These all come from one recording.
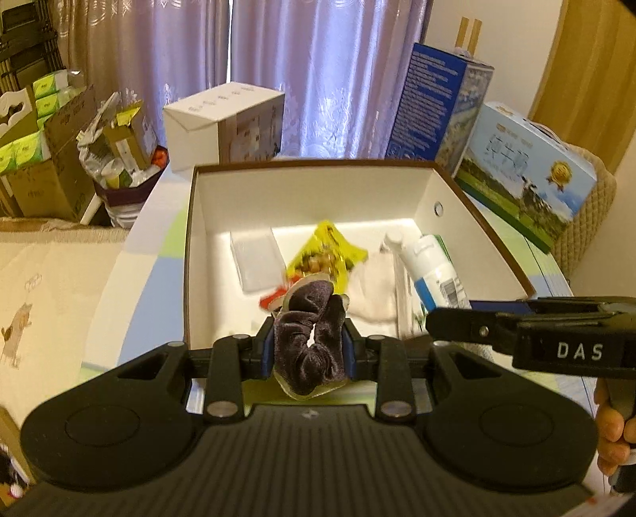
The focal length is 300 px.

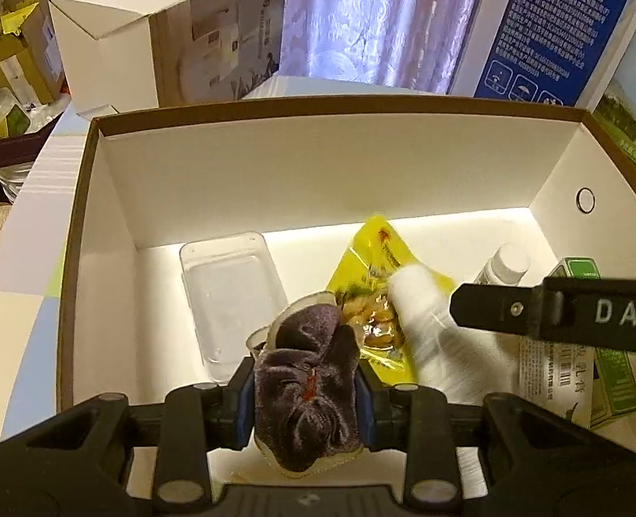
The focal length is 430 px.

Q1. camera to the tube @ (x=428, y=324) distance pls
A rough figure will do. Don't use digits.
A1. Twenty-three centimetres.

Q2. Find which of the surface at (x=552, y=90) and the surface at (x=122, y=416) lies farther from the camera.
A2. The surface at (x=552, y=90).

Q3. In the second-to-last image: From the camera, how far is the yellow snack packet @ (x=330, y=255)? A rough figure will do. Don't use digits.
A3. Thirty-eight centimetres.

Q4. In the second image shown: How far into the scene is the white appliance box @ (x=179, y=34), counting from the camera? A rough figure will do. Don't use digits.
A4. Twenty-eight centimetres.

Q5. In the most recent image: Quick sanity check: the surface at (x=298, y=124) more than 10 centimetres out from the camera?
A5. Yes.

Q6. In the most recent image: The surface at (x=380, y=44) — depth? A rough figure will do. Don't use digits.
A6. One hundred twenty-three centimetres.

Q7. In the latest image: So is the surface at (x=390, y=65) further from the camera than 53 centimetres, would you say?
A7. Yes.

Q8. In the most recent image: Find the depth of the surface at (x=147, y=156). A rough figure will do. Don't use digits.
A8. Twenty-two centimetres.

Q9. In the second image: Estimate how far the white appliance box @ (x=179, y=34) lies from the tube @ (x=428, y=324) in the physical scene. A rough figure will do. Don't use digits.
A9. Twenty-six centimetres.

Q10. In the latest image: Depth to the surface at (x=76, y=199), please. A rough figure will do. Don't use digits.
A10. Seventeen centimetres.

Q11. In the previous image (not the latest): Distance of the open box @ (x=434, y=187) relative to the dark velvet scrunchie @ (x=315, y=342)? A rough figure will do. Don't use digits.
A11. Thirty-seven centimetres.

